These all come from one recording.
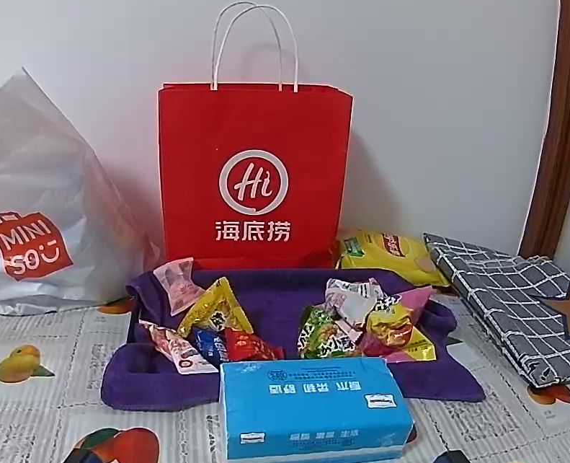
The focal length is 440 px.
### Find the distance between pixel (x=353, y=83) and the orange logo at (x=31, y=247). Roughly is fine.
Roughly 501 millimeters.

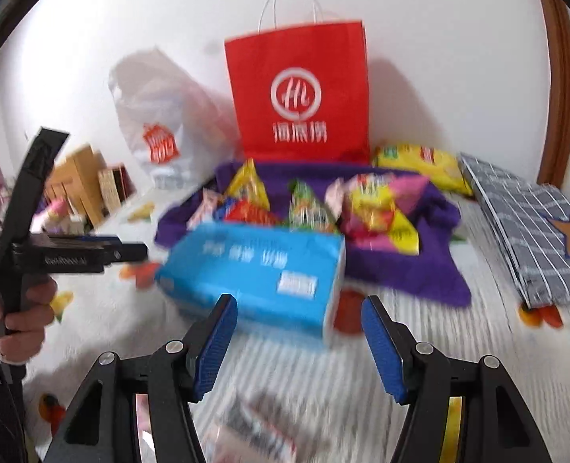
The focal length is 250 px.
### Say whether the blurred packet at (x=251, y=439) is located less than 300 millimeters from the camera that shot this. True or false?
True.

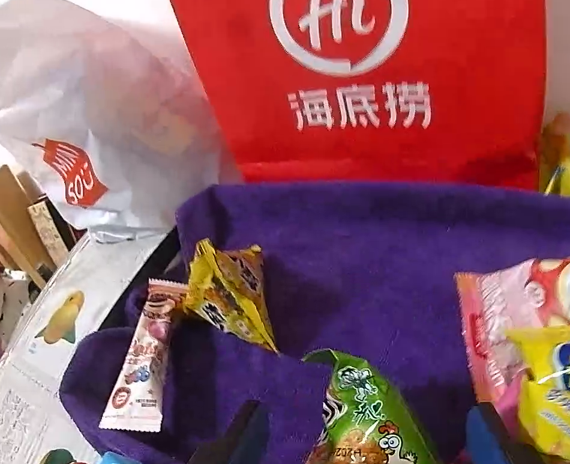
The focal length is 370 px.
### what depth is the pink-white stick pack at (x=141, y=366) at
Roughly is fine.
Roughly 186 millimeters.

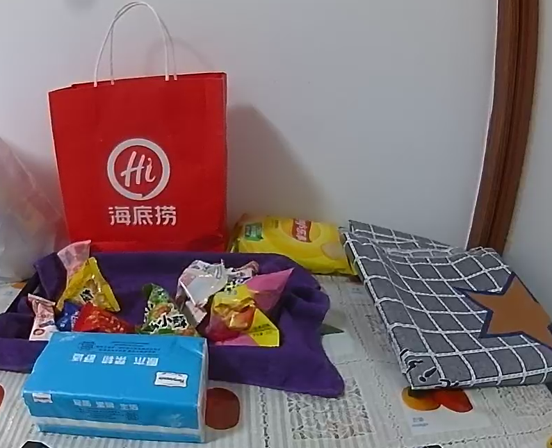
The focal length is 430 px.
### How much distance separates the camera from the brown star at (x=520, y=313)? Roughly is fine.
Roughly 510 millimeters.

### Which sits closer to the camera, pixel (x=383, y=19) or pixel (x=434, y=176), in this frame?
Pixel (x=383, y=19).

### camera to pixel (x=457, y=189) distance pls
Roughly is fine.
Roughly 719 millimeters.

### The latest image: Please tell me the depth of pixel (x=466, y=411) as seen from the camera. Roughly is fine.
Roughly 371 millimeters.

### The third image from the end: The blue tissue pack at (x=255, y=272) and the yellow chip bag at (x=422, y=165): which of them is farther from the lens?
The yellow chip bag.

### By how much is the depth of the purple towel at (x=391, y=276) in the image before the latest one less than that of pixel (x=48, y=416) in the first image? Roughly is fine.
141 millimeters.

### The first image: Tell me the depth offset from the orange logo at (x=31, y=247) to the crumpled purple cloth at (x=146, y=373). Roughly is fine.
Roughly -71 millimeters.

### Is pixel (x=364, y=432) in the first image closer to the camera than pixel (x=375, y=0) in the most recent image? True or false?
True.

